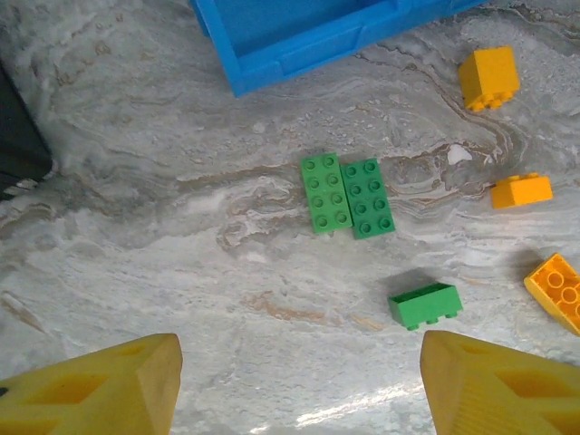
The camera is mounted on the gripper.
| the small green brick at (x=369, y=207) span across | 32 mm. |
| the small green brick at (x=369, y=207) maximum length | 63 mm. |
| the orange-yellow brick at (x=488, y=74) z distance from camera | 292 mm. |
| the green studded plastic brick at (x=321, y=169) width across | 31 mm. |
